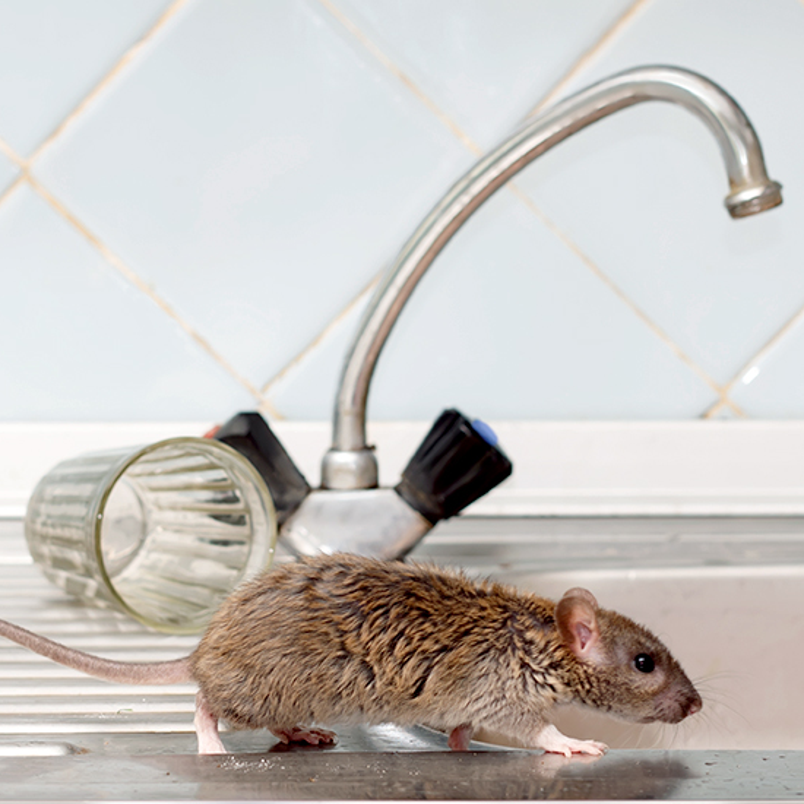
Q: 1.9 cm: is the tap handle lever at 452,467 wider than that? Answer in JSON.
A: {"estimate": true}
